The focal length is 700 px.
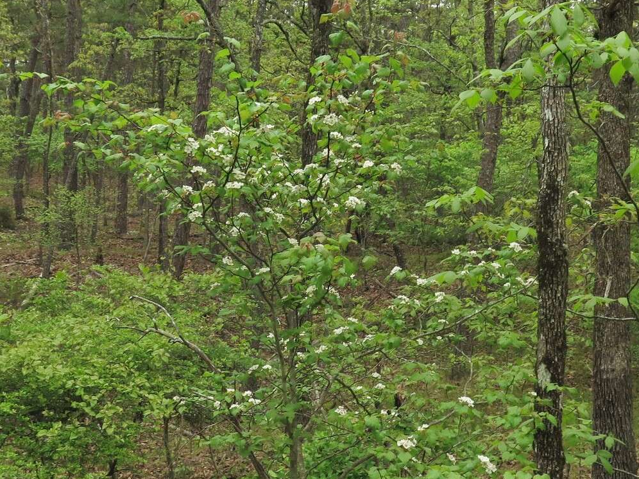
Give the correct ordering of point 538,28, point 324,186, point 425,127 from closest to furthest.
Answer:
point 538,28, point 324,186, point 425,127

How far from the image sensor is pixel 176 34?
4.41 m

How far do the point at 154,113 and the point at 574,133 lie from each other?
14.0 metres

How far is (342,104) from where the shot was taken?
387 centimetres

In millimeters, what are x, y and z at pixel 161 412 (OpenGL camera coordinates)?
(-1584, -1750, -6978)

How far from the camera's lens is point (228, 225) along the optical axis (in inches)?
150

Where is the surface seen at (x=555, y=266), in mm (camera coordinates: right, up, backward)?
(1240, -144, -3640)

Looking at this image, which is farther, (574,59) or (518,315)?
(518,315)

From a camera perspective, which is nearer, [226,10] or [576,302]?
[576,302]

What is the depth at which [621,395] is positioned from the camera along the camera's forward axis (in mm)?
6241

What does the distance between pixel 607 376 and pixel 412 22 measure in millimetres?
20333

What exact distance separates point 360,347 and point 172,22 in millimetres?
3504

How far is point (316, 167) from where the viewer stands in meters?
3.86

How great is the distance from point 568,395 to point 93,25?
893 inches

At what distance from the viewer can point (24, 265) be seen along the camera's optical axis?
21.0 meters

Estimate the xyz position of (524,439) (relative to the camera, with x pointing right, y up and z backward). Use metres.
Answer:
(0.91, -0.89, -3.06)

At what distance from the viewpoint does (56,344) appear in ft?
26.2

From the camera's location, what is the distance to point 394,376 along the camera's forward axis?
423cm

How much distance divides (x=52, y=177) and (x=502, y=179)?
78.5 ft

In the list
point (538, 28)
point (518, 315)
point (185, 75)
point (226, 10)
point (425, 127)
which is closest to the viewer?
point (538, 28)

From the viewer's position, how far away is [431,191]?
16.7m

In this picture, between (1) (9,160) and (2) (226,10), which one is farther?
(1) (9,160)

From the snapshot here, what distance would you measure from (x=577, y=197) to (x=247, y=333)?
2356mm
